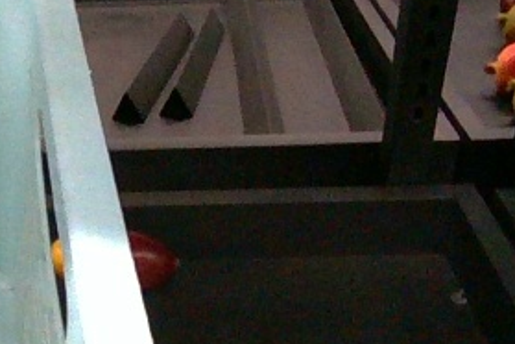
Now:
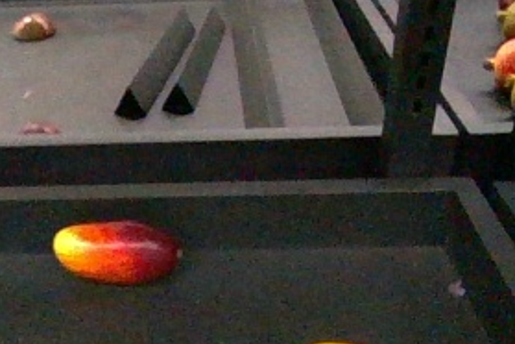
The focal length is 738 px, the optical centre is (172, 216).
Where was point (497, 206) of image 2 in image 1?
[499, 214]
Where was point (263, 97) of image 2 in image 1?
[261, 102]
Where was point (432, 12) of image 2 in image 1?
[434, 17]
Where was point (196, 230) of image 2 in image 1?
[194, 238]
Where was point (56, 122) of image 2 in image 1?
hidden
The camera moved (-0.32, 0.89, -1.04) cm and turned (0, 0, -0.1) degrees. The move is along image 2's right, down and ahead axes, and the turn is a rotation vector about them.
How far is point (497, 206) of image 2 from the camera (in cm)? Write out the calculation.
Match in image 1: (499, 214)
Lens distortion: small
Corrected for the turn = (499, 214) rotated by (0, 0, 0.1) degrees = (499, 215)
Shift in y = 215 - 206 = 9 px, too small to triangulate
Depth ≈ 77.4 cm
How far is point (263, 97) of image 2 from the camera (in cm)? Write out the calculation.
Match in image 1: (261, 102)
Lens distortion: small
Corrected for the turn = (261, 102) rotated by (0, 0, 0.1) degrees = (261, 102)
Shift in y = 102 - 97 = 5 px, too small to triangulate
Depth ≈ 106.6 cm
